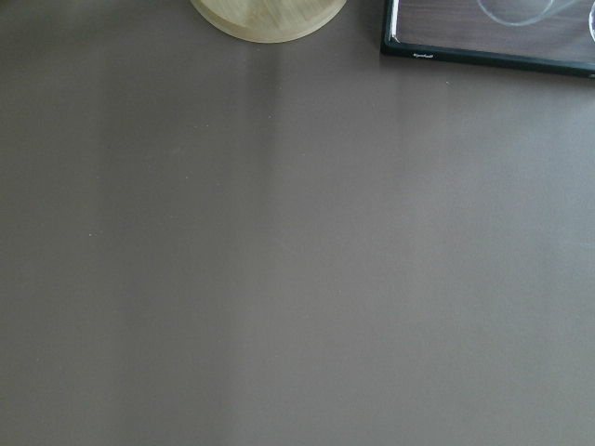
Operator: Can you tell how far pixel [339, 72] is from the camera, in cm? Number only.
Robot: 35
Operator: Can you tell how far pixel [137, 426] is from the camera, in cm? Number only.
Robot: 34
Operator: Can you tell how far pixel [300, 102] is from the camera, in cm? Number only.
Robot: 35
